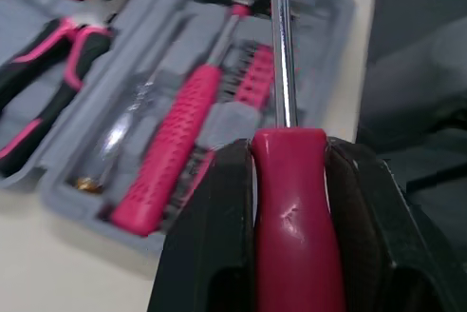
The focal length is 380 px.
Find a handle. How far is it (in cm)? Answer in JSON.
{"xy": [139, 212], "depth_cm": 17.2}
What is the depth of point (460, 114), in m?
0.353
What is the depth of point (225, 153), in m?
0.086
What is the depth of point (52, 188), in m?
0.178
